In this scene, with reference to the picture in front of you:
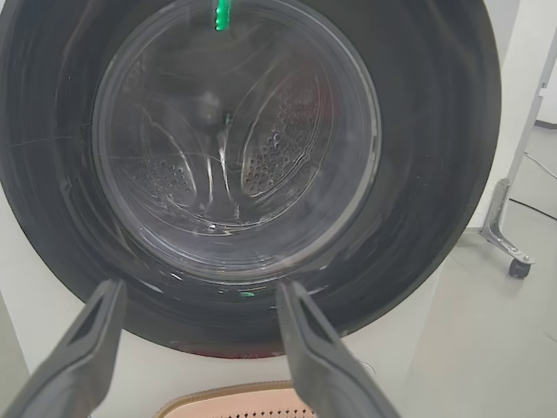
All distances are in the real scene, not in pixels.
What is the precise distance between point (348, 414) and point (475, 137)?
1.211 feet

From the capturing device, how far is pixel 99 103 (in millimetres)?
385

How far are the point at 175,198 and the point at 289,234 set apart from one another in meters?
0.153

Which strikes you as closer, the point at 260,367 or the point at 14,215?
the point at 14,215

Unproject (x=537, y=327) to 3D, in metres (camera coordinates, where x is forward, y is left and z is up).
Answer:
(0.944, -0.597, -0.277)

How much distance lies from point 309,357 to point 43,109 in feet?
1.232

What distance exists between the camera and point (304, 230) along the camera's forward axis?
489 millimetres

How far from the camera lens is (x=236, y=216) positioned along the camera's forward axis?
49.1cm

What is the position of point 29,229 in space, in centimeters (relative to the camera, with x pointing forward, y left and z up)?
(36.7, 26.6, -1.9)

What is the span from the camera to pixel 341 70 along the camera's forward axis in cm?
41.4

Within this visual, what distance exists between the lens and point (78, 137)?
37.7 cm

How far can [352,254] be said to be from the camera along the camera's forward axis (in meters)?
0.459

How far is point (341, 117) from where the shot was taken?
0.444 metres

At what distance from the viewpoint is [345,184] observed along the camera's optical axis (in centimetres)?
46.6

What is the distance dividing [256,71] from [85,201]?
0.232 meters

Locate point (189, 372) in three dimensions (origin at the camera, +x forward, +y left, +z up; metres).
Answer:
(0.518, 0.128, -0.240)

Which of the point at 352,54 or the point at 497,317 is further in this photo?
the point at 497,317

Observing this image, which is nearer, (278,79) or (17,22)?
(17,22)

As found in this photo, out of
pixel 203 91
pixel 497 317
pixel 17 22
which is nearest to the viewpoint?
pixel 17 22

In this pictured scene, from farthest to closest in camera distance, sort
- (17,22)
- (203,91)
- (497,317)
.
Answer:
1. (497,317)
2. (203,91)
3. (17,22)

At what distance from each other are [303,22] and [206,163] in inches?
7.08

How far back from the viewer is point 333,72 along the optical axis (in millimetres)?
419

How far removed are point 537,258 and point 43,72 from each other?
1402 millimetres
